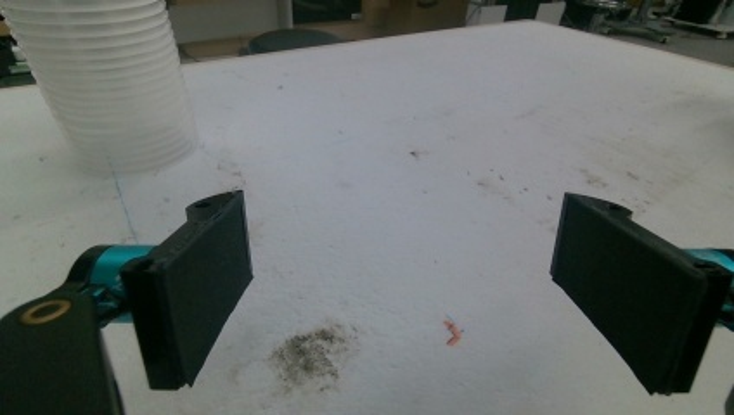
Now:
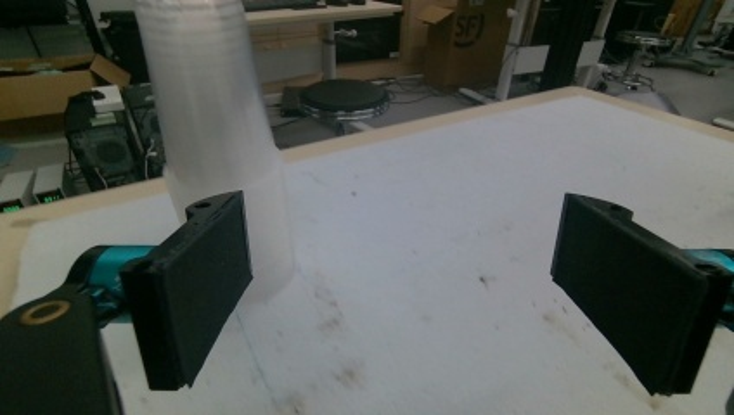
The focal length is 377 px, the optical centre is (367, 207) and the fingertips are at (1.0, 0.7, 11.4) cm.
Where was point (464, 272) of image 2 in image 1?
[395, 147]
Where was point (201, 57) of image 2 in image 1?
out of view
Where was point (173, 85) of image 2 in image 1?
out of view
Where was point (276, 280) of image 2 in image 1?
[171, 154]
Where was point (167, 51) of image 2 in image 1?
out of view
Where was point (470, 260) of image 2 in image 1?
[402, 137]
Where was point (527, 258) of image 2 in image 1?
[466, 137]
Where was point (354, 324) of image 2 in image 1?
[257, 190]
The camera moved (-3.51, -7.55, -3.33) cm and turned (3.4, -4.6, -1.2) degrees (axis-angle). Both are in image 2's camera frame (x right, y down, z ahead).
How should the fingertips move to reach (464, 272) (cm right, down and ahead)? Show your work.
Same point in image 1: (395, 147)
Lens distortion: small
Without the rotation = (395, 147) rotated by (-3.4, 4.6, 1.2) degrees = (426, 170)
Parallax in y = 170 - 272 = -102 px
Pixels from centre = 170 - 207 = -37 px
Depth = (focal length × move down - pixels from centre × move ahead) / parallax = (377 × (-7.55) - (-37) × (-3.33)) / (-102) = (-2846.35 - 123.21) / (-102) = -2969.56 / (-102) = 29.1 cm
Right of the camera = (x - centre x) × depth / focal length = (464 - 367) × 29.1 / 377 = 7.5 cm
Down from the camera = (y - centre y) × depth / focal length = (272 - 207) × 29.1 / 377 = 5.0 cm
From the fingertips = (right, down, depth) - fingertips = (7.5, 5.0, 29.1) - (1.0, 0.7, 11.4) = (6.5, 4.3, 17.7) cm
Between the fingers? no
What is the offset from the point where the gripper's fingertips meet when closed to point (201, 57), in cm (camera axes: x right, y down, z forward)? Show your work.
Same point in image 1: out of view, so can't triangulate
Depth by eye ≈ 17.5 cm
Right of the camera = (x - centre x) × depth / focal length = (201 - 367) × 17.5 / 377 = -7.7 cm
Down from the camera = (y - centre y) × depth / focal length = (57 - 207) × 17.5 / 377 = -7.0 cm
From the fingertips = (right, down, depth) - fingertips = (-7.7, -7.0, 17.5) - (1.0, 0.7, 11.4) = (-8.7, -7.7, 6.1) cm
Between the fingers? no
